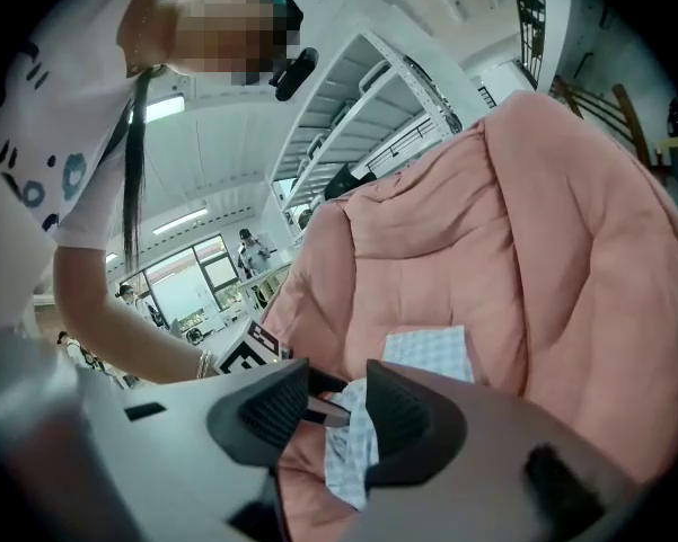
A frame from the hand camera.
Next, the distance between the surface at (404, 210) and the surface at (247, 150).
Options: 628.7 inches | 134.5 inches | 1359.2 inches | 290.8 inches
134.5 inches
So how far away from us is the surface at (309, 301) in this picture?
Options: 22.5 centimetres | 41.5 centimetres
41.5 centimetres
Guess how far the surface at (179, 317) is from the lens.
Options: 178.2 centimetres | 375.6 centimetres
375.6 centimetres
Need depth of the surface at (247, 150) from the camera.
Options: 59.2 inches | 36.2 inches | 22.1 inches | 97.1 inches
97.1 inches
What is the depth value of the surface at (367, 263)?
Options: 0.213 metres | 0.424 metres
0.424 metres
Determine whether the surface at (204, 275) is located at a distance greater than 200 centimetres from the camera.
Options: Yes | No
Yes
